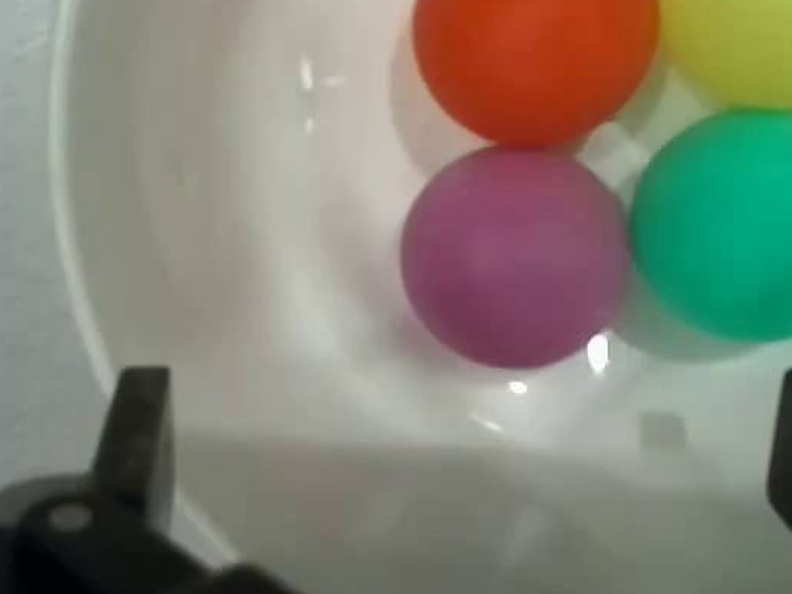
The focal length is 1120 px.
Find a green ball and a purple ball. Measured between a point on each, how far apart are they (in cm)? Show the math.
Green ball: at (762, 226), depth ≈ 17.7 cm
Purple ball: at (518, 255), depth ≈ 18.0 cm
Difference across the image ≈ 3.8 cm
Depth difference = 18.0 - 17.7 = 0.3 cm
Straight-line distance = √(difference across the image² + depth difference²) = √(3.8² + 0.3²) = 3.8 cm
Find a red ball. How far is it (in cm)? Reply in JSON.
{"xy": [542, 17], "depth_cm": 17.2}
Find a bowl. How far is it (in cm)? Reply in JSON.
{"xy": [249, 49], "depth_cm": 18.9}
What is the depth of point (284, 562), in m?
0.172
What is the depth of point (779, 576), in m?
0.187
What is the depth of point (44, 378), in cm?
25.5
